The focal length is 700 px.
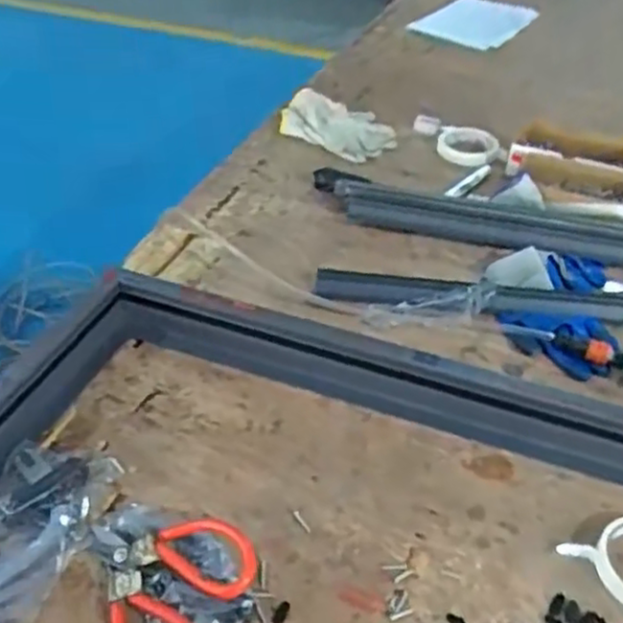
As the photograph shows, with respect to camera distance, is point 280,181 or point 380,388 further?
point 280,181

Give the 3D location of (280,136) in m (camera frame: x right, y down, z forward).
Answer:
(-0.055, -0.311, 1.262)

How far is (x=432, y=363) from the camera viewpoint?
2.403 feet

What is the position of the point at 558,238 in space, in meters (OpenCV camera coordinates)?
(0.352, -0.104, 1.006)

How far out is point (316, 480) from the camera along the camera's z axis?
27.65 inches

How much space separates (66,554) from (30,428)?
0.19m

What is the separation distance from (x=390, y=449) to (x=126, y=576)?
28.8 centimetres

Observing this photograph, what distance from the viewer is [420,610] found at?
0.60 m

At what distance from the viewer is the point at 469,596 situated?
60.9cm

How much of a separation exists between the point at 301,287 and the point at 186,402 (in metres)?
0.22

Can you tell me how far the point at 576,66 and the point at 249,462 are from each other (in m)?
1.29

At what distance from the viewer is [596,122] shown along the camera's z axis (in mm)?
1502

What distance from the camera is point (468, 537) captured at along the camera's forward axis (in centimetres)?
65.4

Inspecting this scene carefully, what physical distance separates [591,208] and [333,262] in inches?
14.95

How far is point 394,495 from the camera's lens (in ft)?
2.24

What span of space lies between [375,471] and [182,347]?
0.962 feet

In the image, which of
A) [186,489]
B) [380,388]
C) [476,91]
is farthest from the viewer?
[476,91]

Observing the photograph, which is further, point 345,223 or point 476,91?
point 476,91

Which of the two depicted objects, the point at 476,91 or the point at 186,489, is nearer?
the point at 186,489

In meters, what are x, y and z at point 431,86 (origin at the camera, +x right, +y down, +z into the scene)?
(0.244, -0.456, 1.442)

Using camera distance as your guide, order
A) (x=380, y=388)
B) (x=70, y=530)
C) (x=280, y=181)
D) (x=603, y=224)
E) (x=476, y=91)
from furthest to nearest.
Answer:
(x=476, y=91)
(x=280, y=181)
(x=603, y=224)
(x=380, y=388)
(x=70, y=530)

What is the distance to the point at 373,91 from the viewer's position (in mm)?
1367

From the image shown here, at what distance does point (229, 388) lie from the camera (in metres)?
0.79
